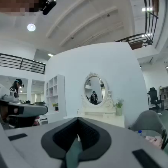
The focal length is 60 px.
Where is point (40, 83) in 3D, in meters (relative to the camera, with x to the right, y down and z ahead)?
(-2.973, -0.053, 3.268)

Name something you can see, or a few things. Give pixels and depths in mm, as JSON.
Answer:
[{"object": "table", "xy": [103, 115], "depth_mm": 786}]

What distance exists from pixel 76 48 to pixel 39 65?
2.918m

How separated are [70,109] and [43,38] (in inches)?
207.90

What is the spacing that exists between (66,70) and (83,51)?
2.595 feet

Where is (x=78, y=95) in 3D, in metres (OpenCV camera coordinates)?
(-0.133, 0.284, 1.378)

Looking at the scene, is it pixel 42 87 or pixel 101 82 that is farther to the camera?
pixel 42 87

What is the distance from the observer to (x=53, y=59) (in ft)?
8.625

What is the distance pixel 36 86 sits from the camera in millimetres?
3501

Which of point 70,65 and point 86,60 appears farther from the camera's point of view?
point 70,65

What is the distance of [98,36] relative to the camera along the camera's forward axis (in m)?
3.872

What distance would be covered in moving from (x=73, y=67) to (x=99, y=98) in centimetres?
111.6

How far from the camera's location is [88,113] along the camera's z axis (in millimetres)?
1031

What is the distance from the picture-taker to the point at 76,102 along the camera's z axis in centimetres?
138.3

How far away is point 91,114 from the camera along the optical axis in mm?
1004

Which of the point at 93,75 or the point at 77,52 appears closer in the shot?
the point at 93,75

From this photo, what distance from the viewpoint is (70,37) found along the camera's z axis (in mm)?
3757

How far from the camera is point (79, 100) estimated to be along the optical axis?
1334mm
